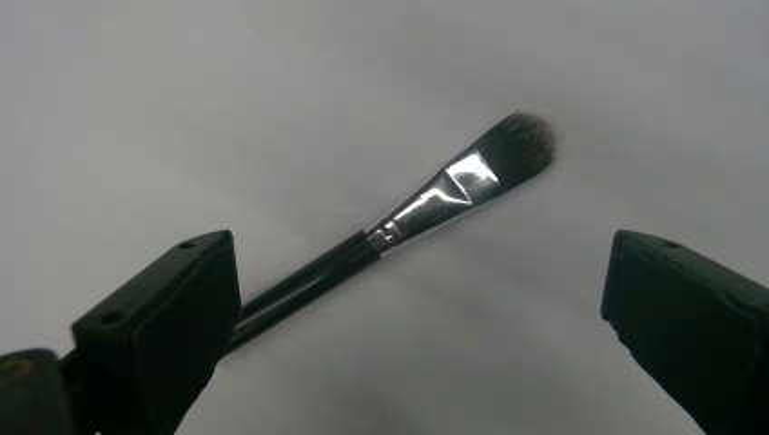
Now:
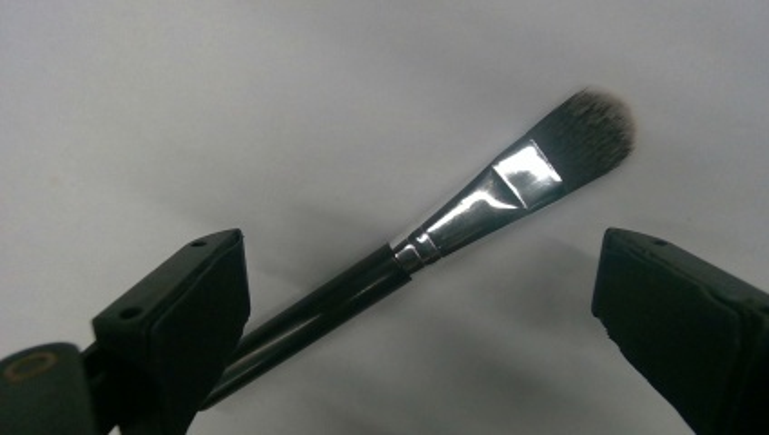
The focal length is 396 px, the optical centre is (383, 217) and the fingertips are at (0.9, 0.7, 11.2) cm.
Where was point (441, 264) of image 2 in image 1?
[405, 245]
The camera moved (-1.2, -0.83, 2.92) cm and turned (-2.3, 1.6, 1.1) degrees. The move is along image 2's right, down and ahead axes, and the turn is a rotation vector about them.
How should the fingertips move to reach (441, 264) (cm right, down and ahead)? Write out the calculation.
Same point in image 1: (405, 245)
Lens distortion: small
Without the rotation = (405, 245) rotated by (2.3, -1.6, -1.1) degrees = (394, 229)
Disparity in x = 394 - 441 = -47 px
Pixels from centre = 394 - 383 = 11 px
Depth = (focal length · move right - pixels from centre · move ahead) / disparity = (396 · (-1.2) - 11 · 2.92) / (-47) = (-475.2 - 32.12) / (-47) = -507.32 / (-47) = 10.8 cm
Right of the camera = (x - centre x) · depth / focal length = (441 - 383) · 10.8 / 396 = 1.6 cm
Down from the camera = (y - centre y) · depth / focal length = (264 - 217) · 10.8 / 396 = 1.3 cm
Offset = (right, down, depth) - fingertips = (1.6, 1.3, 10.8) - (0.9, 0.7, 11.2) = (0.7, 0.6, -0.4) cm
Between the fingers? yes
